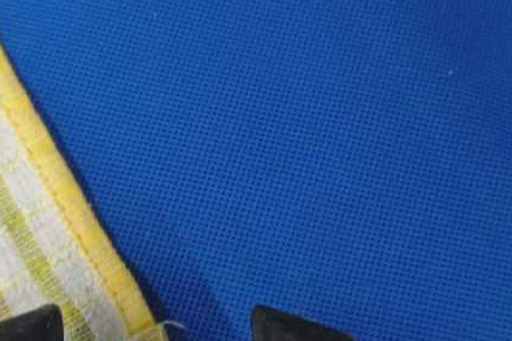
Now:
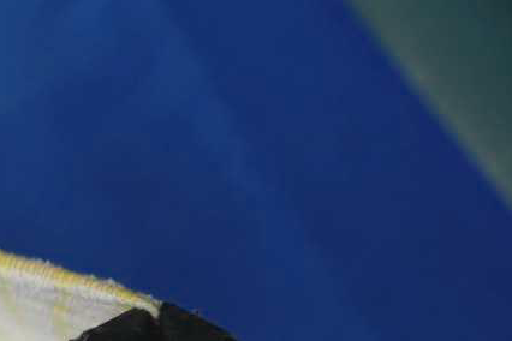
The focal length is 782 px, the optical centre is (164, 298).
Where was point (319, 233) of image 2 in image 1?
out of view
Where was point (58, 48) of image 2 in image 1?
out of view
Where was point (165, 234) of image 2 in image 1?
out of view
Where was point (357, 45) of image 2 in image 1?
out of view
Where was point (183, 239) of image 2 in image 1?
out of view
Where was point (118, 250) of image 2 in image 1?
out of view
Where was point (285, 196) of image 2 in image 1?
out of view
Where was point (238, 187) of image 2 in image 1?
out of view
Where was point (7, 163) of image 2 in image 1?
out of view
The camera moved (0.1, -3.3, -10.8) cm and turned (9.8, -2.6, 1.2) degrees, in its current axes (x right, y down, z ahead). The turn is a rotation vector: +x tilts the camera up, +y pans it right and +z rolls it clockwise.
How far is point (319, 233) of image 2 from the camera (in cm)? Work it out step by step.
Same point in image 1: out of view, so can't triangulate
Depth ≈ 34.0 cm
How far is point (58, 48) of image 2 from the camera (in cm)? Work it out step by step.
Same point in image 1: out of view, so can't triangulate
Depth ≈ 38.4 cm
